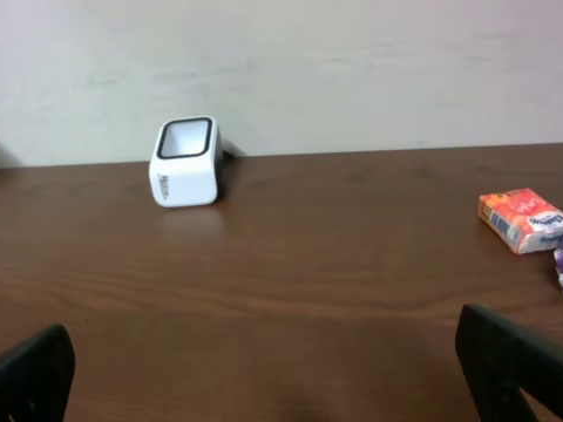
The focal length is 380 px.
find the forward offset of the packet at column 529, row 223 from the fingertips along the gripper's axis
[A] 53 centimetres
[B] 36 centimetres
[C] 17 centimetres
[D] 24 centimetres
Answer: D
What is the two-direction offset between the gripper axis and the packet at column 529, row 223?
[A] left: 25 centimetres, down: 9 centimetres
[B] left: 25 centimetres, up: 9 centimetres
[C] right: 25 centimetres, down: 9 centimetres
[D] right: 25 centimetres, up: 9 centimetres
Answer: C
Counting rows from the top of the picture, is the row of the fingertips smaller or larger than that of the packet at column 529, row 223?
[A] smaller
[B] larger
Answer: B
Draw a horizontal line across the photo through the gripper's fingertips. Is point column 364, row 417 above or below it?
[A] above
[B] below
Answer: B
